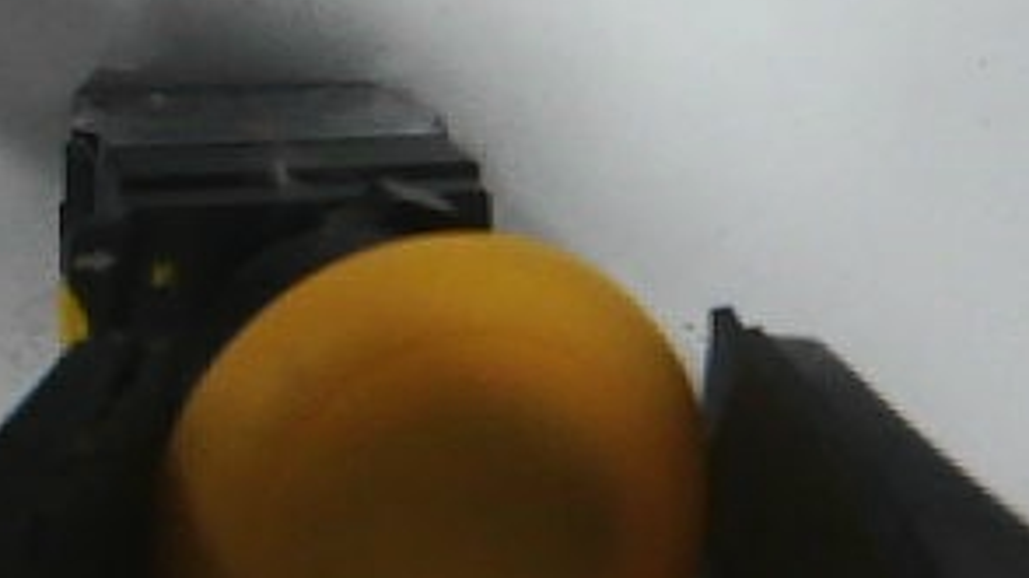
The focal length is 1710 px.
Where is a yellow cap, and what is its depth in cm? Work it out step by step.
Position in the image: (435, 488)
Endpoints: (162, 514), (701, 514)
Apparent size = 701 - 162 = 539 px
Real size ≈ 3.6 cm
Depth = focal length × real size / apparent size = 1710 × 3.6 / 539 = 11.4 cm
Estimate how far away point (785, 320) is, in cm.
20.5
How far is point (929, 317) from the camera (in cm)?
21.1
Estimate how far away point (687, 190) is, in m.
0.198
